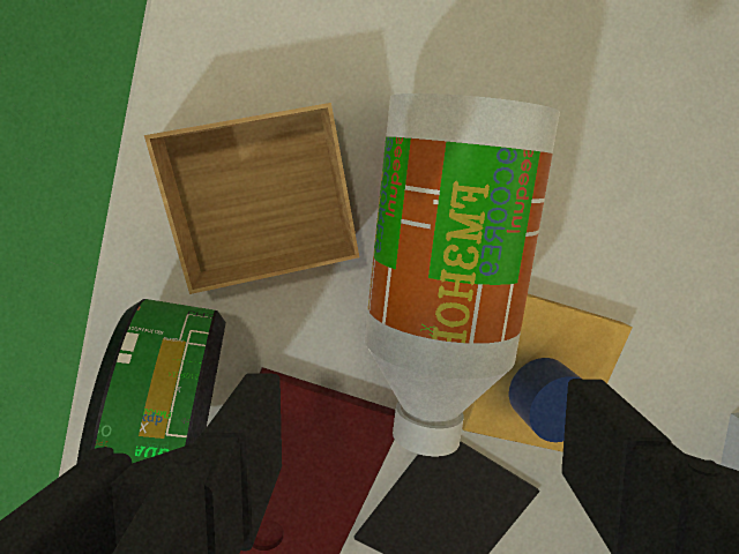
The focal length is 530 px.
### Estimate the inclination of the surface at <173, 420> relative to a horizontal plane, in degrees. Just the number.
29

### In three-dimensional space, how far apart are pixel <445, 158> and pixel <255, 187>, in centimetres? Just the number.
8.7

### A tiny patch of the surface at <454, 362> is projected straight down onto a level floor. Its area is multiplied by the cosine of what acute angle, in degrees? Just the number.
10

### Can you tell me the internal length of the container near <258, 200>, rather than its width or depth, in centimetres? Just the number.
6.4

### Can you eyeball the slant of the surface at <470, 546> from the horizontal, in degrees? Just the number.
0

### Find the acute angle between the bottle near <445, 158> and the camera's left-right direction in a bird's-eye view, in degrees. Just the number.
84

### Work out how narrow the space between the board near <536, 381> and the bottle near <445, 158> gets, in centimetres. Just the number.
1.6

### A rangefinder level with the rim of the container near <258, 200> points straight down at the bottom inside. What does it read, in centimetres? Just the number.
2.8

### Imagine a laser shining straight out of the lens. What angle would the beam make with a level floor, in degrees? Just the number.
72

